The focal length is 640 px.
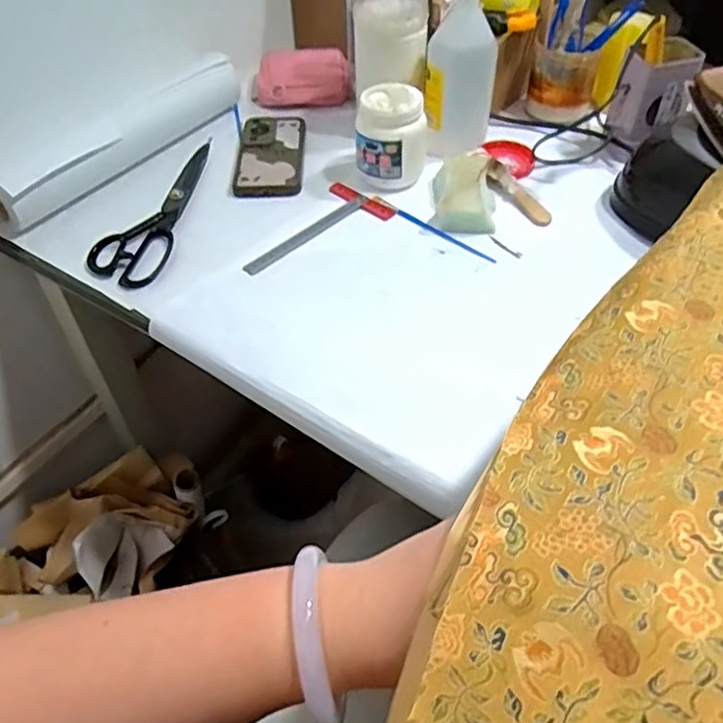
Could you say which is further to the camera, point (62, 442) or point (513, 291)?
point (62, 442)

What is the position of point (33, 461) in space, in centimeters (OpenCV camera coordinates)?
(-46.2, 14.1, 89.4)

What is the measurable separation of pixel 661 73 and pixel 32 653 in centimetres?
75.0

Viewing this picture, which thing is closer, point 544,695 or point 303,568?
point 544,695

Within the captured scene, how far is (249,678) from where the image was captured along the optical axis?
0.950 ft

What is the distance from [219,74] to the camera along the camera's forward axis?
2.624 ft

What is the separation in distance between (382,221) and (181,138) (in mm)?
307

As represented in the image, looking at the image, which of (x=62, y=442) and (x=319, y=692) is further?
(x=62, y=442)

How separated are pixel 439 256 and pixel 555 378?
337mm

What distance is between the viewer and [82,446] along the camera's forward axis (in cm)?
94.6

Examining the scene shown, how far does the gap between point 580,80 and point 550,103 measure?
0.042 meters

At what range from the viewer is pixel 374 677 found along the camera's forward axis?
0.281m

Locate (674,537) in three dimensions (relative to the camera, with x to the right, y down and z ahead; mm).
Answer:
(123, 69, 250)

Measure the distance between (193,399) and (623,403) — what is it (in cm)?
83.2

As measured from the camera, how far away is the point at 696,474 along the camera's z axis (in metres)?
0.267

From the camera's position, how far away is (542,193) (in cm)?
70.0

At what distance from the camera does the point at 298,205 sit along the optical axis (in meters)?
0.704

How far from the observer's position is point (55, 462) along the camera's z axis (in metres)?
0.920

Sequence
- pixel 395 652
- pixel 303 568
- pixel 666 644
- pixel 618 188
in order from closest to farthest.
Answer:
pixel 666 644
pixel 395 652
pixel 303 568
pixel 618 188

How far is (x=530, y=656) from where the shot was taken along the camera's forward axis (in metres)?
0.232

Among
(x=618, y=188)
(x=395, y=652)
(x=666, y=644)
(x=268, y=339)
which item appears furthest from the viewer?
(x=618, y=188)

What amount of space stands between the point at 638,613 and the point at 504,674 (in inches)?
2.13

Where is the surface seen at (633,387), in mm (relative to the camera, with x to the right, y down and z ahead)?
(131, 13, 307)
